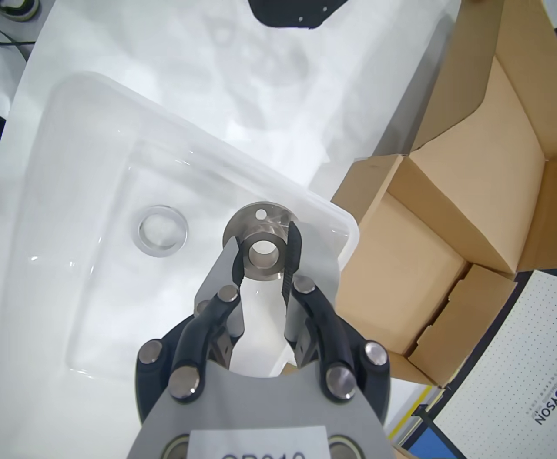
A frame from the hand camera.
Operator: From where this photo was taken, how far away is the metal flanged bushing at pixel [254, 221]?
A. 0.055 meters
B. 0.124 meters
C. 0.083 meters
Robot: B
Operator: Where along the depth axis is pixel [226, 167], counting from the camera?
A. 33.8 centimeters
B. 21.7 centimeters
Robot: B
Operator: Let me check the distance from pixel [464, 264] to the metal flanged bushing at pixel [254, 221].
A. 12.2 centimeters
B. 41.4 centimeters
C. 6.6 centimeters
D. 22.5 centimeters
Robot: B
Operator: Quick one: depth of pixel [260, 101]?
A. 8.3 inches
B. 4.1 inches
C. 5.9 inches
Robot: A
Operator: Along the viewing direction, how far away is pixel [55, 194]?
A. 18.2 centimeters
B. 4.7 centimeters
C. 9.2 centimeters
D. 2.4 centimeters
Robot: A
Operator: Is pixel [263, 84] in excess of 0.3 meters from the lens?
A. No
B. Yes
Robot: A
